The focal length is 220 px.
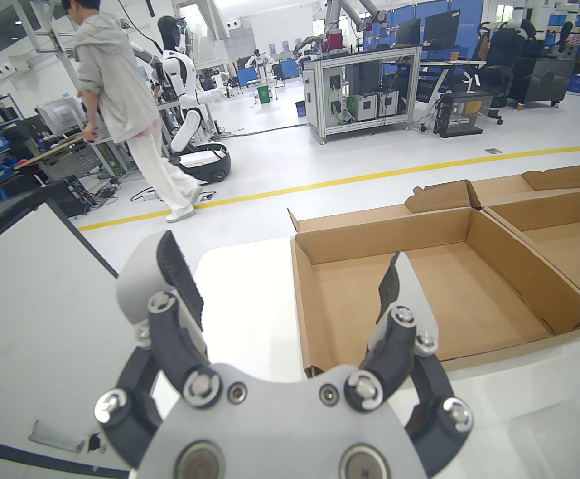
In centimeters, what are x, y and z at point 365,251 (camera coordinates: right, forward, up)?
(15.2, 39.5, -1.6)

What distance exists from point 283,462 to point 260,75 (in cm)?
731.4

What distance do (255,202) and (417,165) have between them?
157.3 centimetres

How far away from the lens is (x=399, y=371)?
0.066 m

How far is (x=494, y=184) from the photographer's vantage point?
1.785 feet

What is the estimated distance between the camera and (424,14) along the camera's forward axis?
2.329 meters

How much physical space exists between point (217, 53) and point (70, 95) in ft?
11.864

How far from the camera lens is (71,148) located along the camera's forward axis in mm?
2862

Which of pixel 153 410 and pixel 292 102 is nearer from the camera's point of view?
pixel 153 410

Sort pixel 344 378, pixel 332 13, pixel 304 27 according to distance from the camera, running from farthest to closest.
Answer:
pixel 304 27 > pixel 332 13 > pixel 344 378

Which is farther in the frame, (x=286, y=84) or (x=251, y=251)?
(x=286, y=84)

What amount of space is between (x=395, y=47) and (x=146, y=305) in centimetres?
347.6

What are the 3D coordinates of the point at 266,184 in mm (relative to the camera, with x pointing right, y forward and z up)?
(-167, 2243, 600)

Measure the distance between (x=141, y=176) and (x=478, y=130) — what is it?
4465mm

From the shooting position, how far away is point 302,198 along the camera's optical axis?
1923mm

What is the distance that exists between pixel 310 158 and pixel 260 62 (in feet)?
15.849

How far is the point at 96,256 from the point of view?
0.475 m

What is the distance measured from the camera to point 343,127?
2.754 m

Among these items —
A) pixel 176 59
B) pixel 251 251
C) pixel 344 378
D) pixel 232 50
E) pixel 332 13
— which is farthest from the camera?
pixel 232 50

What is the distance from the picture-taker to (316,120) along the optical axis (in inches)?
110.62

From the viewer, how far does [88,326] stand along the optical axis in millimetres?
413

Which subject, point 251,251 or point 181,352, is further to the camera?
point 251,251

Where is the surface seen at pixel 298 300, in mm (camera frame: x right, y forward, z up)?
(20, 277, -74)
